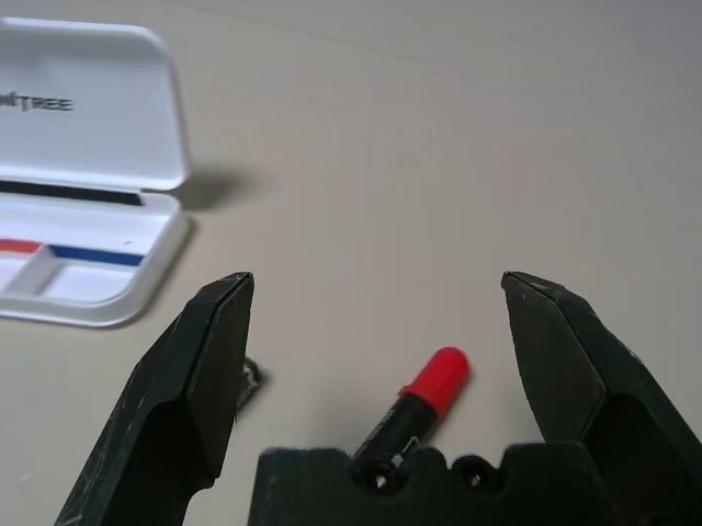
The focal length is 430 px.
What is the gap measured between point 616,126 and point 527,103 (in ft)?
0.232

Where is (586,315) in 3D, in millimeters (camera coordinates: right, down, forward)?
(51, 11, 91)

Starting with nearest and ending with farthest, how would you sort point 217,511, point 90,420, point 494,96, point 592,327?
point 592,327
point 217,511
point 90,420
point 494,96

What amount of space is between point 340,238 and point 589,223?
0.147 metres

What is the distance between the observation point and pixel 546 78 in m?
0.397

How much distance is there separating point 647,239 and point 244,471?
24.3 cm

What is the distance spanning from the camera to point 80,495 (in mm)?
62

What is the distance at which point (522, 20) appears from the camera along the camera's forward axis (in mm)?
517

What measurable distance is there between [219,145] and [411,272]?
0.181 metres

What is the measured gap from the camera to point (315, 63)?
1.398 ft

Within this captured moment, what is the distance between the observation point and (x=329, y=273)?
227 mm

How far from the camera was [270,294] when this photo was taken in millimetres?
219

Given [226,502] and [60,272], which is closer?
[226,502]

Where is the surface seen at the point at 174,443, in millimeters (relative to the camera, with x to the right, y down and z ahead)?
(-30, 32, 77)

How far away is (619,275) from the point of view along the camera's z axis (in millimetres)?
224

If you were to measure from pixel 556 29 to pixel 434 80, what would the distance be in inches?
8.50

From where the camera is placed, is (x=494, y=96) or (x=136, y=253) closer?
(x=136, y=253)

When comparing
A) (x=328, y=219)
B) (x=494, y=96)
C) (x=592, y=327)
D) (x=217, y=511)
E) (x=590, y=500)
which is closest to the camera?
(x=590, y=500)

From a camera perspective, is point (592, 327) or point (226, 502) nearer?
point (592, 327)

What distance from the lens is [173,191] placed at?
281 millimetres

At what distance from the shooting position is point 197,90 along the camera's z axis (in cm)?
38.5

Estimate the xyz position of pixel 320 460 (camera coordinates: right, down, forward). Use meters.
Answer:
(-0.003, 0.028, 0.061)

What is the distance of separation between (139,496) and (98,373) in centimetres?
14.6
